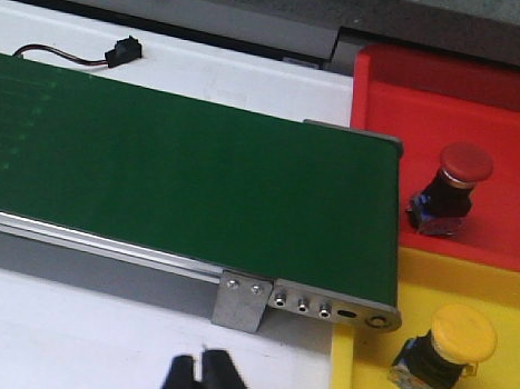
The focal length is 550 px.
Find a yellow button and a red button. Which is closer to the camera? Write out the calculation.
Yellow button: at (462, 333), depth ≈ 31.8 cm
Red button: at (468, 163), depth ≈ 39.9 cm
Depths: 31.8 < 39.9
Closer to the camera: yellow button
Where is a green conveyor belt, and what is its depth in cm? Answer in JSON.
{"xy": [249, 192], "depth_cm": 37.8}
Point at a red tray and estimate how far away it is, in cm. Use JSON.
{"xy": [430, 100], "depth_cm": 56.0}
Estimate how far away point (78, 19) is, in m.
0.598
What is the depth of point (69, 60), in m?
0.554
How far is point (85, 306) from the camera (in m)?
0.396
